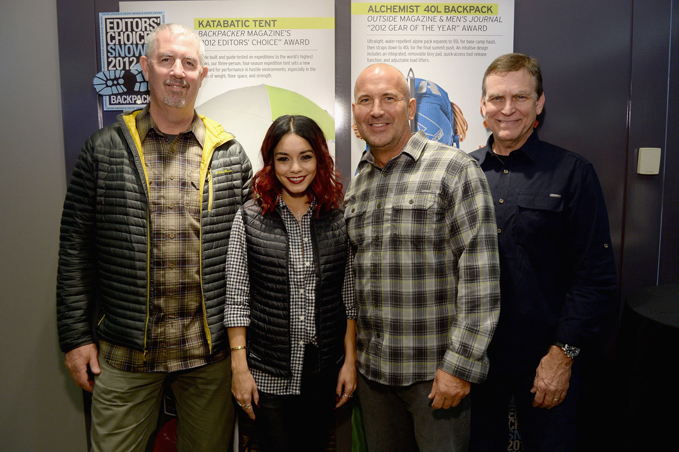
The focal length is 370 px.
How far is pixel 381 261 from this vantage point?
1481 mm

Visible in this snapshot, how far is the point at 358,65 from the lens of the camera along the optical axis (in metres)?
2.08

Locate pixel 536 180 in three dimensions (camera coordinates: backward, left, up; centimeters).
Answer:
(-159, -85, 20)

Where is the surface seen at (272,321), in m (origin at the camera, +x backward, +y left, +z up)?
(-1.46, 0.27, -0.38)

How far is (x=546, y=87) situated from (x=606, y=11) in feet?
1.70

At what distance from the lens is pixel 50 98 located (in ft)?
7.05

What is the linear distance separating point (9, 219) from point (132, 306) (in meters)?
1.23

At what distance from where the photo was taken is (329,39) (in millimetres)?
2080

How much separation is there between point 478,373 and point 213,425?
1.25 m

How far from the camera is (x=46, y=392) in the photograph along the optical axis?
7.28 feet

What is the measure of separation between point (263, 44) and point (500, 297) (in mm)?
1813

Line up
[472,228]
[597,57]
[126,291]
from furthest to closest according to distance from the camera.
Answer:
[597,57], [126,291], [472,228]

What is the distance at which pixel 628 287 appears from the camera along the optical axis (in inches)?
83.8

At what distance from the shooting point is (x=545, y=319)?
5.12 feet

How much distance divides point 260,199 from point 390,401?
3.40 ft

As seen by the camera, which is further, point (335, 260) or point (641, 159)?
point (641, 159)

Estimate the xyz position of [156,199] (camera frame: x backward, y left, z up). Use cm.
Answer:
(-164, 82, 12)

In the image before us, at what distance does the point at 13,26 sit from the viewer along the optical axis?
83.0 inches

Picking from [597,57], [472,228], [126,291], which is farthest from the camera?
[597,57]

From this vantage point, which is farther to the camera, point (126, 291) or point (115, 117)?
point (115, 117)

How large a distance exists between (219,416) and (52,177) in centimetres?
169

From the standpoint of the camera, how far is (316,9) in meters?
2.06

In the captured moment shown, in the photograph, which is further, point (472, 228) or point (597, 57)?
point (597, 57)
